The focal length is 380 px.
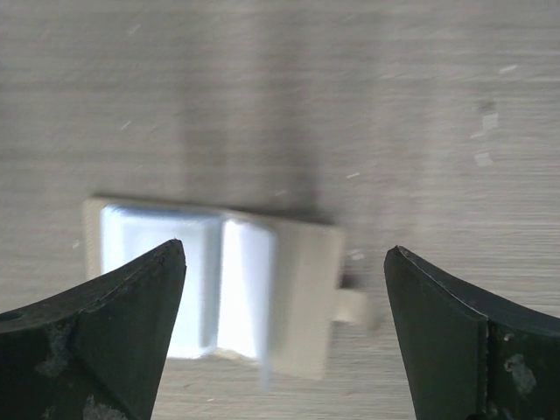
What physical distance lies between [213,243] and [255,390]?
0.394 ft

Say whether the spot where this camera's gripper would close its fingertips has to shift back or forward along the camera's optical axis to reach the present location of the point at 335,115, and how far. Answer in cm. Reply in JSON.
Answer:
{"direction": "forward", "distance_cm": 7.0}

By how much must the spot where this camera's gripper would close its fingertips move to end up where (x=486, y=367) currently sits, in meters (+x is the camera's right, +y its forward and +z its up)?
(0.039, -0.077, -0.014)

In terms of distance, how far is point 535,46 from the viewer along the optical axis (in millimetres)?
205

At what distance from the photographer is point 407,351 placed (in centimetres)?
12.0

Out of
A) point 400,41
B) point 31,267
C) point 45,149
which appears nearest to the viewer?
point 400,41

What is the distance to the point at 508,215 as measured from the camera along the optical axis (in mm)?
230

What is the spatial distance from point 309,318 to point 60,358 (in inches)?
7.16

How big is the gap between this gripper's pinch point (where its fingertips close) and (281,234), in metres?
0.088

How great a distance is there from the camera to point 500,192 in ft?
0.744

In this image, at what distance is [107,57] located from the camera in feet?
0.712

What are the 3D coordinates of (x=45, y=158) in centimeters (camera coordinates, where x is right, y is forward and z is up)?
(-14.3, 23.4, 3.1)

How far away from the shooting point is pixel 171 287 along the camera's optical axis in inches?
5.34

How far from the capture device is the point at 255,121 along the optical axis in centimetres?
22.3

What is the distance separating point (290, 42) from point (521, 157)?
0.153 metres

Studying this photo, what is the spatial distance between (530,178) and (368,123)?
105mm

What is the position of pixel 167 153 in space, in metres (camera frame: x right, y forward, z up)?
(-0.068, 0.230, 0.034)

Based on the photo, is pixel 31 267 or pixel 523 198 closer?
pixel 523 198

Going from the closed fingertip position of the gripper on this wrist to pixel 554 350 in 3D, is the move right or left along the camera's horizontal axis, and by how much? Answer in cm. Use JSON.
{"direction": "right", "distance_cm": 3.9}

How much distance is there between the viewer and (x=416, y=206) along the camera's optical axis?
231mm

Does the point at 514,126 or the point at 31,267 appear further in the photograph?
the point at 31,267

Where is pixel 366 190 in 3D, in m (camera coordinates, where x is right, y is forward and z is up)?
(0.053, 0.230, 0.012)

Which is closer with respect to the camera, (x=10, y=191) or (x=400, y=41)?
(x=400, y=41)

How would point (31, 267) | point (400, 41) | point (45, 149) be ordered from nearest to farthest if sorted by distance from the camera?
point (400, 41) → point (45, 149) → point (31, 267)

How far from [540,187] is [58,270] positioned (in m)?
0.313

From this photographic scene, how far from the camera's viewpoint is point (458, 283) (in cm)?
10.2

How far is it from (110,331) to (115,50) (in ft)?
0.594
